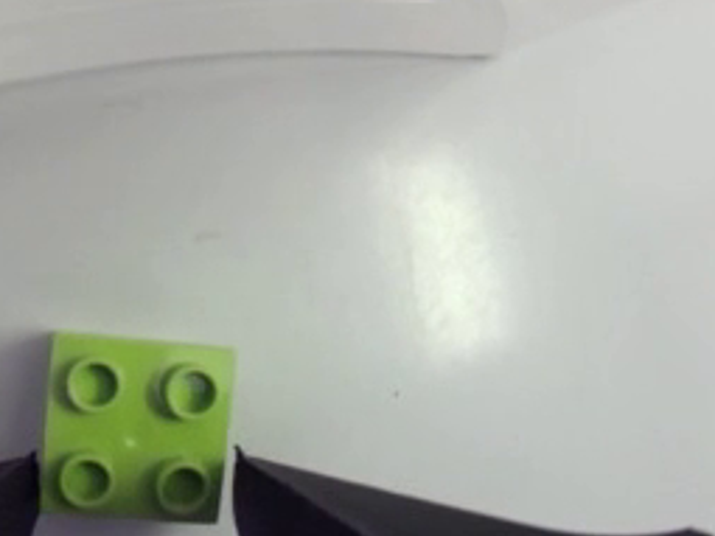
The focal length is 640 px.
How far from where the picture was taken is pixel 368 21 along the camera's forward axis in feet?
0.475

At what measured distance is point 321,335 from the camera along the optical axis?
0.436 ft

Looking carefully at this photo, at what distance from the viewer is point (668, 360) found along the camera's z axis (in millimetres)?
182

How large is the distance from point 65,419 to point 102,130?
58 millimetres

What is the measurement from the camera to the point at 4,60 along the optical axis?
0.358 feet

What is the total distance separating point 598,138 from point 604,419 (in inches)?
3.01

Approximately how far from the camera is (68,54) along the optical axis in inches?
4.52

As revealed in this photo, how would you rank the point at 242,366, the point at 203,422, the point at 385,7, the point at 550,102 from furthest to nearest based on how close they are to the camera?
1. the point at 550,102
2. the point at 385,7
3. the point at 242,366
4. the point at 203,422

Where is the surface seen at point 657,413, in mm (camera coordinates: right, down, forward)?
(96, 41, 179)

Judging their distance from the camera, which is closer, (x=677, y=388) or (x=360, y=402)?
(x=360, y=402)

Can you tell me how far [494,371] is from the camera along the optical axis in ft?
0.497

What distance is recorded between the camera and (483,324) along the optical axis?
0.495ft

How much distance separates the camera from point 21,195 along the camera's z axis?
10.9 centimetres

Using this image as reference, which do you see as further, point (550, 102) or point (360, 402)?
point (550, 102)

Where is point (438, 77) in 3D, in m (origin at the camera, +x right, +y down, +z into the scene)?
(0.022, -0.046, 0.151)

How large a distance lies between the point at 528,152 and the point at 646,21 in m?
0.087
